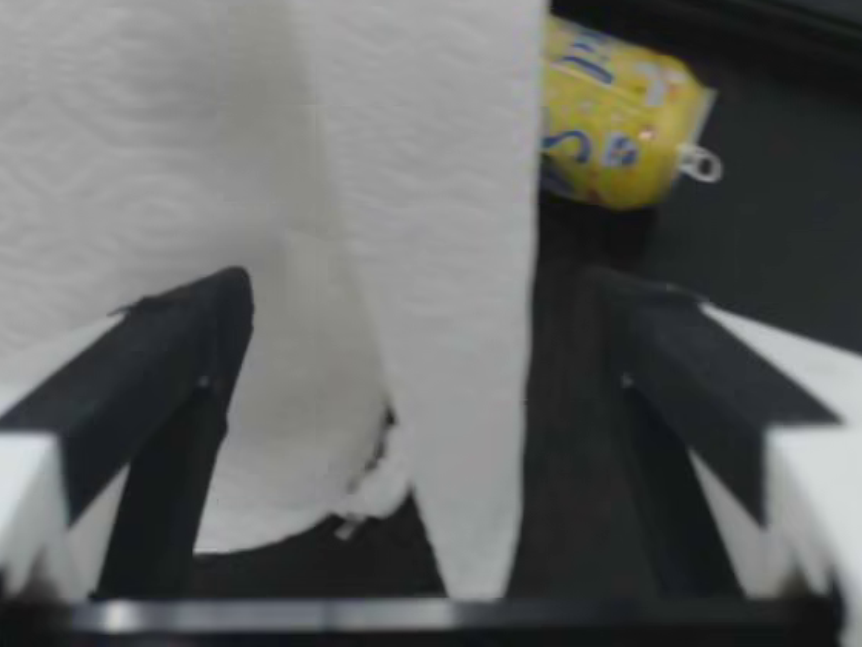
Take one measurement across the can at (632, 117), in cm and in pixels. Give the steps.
True size ≈ 6.4 cm
Opposite edges: (630, 209), (634, 45)
Apparent size = √((634 - 630)² + (209 - 45)²) = 164 px
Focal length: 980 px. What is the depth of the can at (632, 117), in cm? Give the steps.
Distance from the camera = focal length · true size / apparent size = 980 · 6.4 / 164 = 38.2 cm
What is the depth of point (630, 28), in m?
0.518
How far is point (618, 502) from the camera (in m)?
0.310
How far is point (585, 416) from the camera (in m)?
0.333
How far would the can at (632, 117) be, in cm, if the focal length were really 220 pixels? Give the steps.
Distance from the camera = focal length · true size / apparent size = 220 · 6.4 / 164 = 8.6 cm
